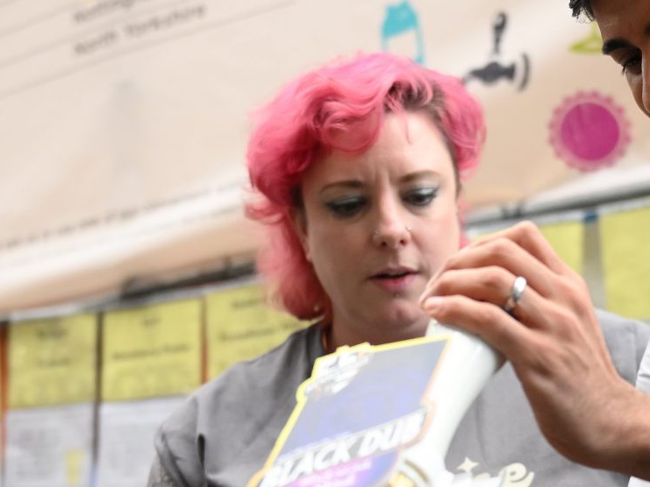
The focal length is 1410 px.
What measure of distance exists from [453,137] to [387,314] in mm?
236

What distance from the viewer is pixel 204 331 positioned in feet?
7.98

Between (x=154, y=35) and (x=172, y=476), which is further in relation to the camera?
(x=154, y=35)

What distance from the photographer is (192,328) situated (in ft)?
8.04

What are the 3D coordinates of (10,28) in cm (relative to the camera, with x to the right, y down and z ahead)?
(-62, -42, 290)

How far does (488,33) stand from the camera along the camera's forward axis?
2.08m

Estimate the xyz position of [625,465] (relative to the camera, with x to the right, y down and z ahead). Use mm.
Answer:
(177, 131, 814)

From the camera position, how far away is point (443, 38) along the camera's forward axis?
214 centimetres

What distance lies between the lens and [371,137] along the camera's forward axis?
5.23 feet

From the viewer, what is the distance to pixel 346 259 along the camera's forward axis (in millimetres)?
1596

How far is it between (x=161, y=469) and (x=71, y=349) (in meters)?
1.02

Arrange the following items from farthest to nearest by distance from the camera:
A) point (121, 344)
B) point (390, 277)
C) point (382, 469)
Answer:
point (121, 344)
point (390, 277)
point (382, 469)

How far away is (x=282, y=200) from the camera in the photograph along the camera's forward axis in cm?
172

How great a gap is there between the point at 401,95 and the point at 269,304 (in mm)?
472

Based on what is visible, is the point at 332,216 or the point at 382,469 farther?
the point at 332,216

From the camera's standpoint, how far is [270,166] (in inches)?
65.8

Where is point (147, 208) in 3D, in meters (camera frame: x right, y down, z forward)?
(-0.31, -0.06, 2.56)

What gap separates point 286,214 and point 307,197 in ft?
0.30

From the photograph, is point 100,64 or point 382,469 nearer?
point 382,469

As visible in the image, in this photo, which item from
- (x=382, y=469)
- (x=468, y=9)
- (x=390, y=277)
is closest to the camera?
(x=382, y=469)

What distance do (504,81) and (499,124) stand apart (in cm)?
6

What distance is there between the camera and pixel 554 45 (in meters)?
1.98

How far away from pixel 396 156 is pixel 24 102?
141cm
